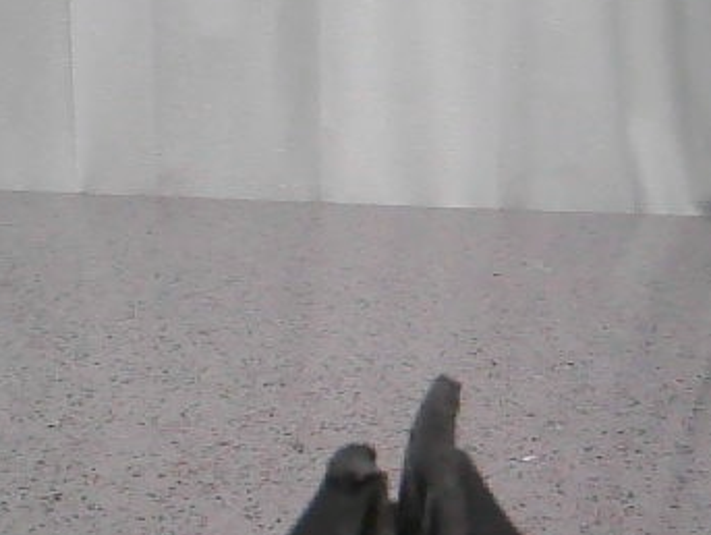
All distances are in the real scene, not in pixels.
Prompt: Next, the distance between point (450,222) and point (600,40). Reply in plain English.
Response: In the real scene, point (450,222) and point (600,40) are separated by 7 inches, point to point.

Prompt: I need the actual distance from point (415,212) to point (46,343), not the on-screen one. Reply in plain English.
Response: The distance separating point (415,212) and point (46,343) is roughly 14 inches.

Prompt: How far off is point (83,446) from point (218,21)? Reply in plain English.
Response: Point (218,21) and point (83,446) are 17 inches apart.

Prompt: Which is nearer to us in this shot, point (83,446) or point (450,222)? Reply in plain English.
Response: Of point (450,222) and point (83,446), the one nearer the lens is point (83,446).

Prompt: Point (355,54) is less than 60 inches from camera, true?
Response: yes

